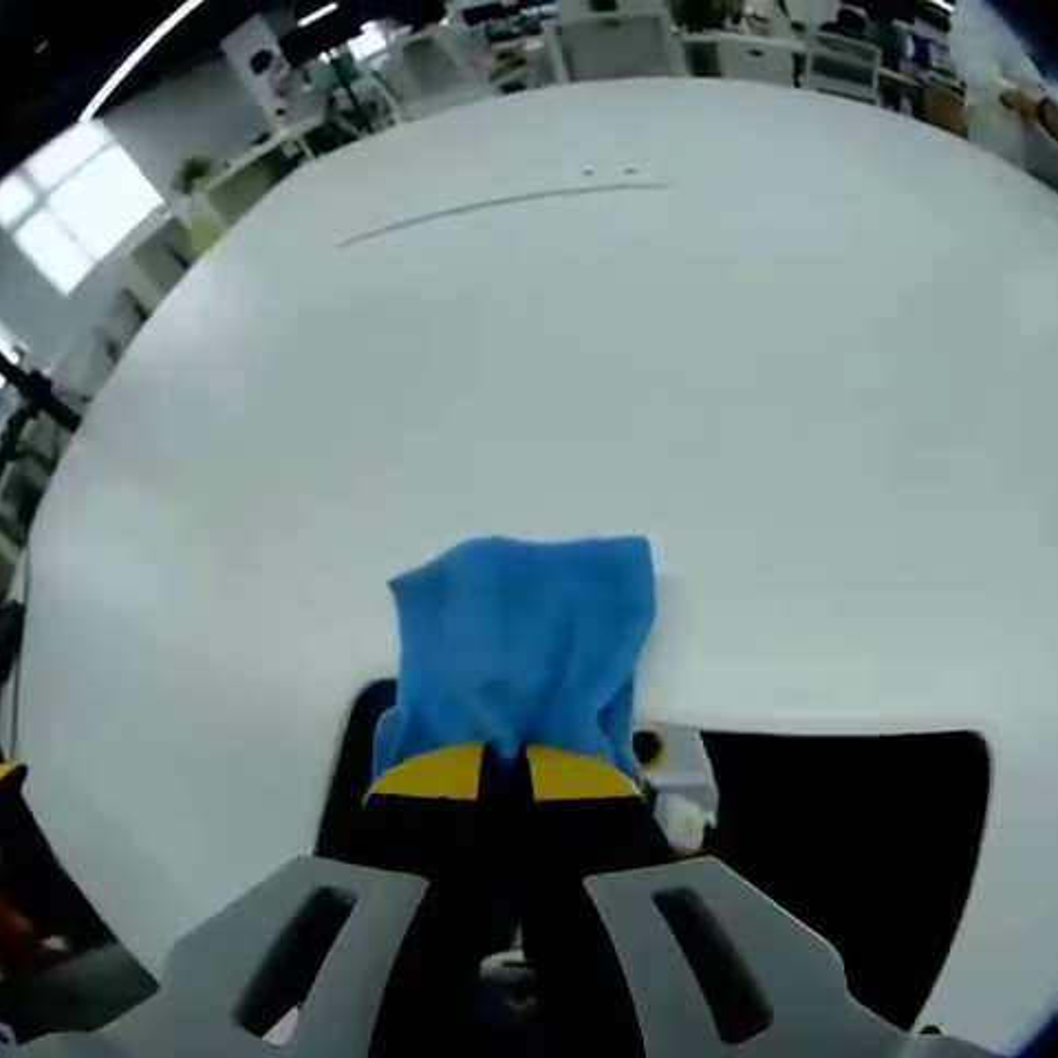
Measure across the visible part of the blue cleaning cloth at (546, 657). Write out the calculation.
Actual size ~ 6.2 cm
Edge pixels: (402, 657), (638, 657)
Size in the image = 638 - 402 = 236 px
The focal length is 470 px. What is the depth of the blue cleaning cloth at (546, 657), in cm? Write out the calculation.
Depth = focal length * actual size / size in the image = 470 * 6.2 / 236 = 12.3 cm
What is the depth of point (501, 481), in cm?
18.5
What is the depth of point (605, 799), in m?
0.080
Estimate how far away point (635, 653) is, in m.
0.112
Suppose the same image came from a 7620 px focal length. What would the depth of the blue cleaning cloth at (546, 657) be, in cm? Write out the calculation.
Depth = focal length * actual size / size in the image = 7620 * 6.2 / 236 = 200.2 cm
